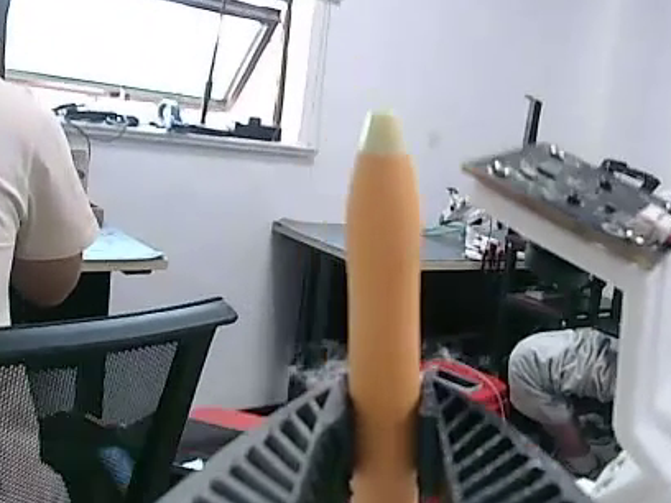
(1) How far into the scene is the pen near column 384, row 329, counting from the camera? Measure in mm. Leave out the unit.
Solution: 124
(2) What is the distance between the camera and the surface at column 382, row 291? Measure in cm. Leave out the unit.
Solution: 12.2
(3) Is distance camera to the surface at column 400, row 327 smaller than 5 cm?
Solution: no
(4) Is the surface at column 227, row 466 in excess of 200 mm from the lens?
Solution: no
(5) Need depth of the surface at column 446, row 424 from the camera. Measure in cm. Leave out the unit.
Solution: 11.6
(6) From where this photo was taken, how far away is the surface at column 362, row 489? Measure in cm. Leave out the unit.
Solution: 13.2
